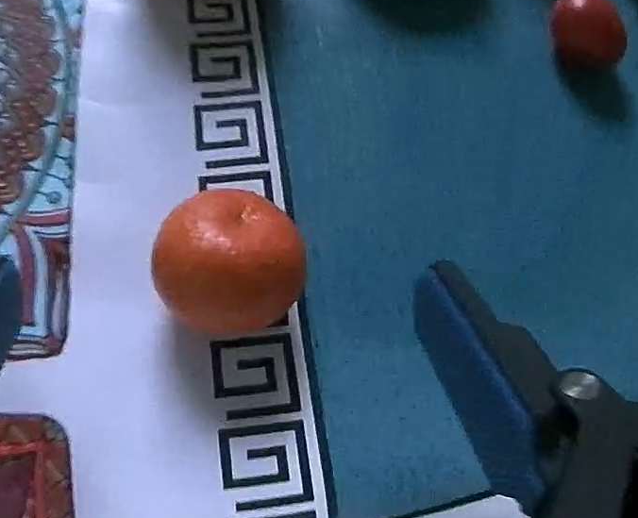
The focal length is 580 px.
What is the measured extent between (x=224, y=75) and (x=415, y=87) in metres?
0.067

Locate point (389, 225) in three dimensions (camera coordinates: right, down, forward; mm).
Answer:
(21, -10, 176)

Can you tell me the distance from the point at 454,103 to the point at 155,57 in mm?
105

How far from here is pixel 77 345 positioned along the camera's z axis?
14.6 cm

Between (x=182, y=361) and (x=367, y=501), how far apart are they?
0.206 ft

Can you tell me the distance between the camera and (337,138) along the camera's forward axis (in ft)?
0.597

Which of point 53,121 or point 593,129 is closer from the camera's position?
point 53,121

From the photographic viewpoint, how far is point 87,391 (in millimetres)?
142

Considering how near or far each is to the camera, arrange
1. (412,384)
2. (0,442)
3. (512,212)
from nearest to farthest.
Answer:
1. (0,442)
2. (412,384)
3. (512,212)

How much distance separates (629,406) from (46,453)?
0.429 feet

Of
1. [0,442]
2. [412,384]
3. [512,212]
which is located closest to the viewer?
[0,442]

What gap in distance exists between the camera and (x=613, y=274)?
0.605ft

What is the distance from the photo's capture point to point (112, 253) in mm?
157

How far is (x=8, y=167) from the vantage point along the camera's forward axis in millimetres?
158

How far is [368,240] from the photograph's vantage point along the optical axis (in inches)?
6.83

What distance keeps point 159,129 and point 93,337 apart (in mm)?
68

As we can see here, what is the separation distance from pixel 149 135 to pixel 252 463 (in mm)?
102

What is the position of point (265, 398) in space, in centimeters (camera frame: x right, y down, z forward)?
(-1.3, 3.8, 15.2)

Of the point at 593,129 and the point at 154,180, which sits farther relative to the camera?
the point at 593,129

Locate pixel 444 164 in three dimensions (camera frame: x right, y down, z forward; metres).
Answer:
(0.042, -0.029, 0.186)

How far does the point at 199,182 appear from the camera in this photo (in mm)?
170

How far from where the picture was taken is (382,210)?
6.99 inches

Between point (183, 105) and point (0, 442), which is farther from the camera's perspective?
point (183, 105)
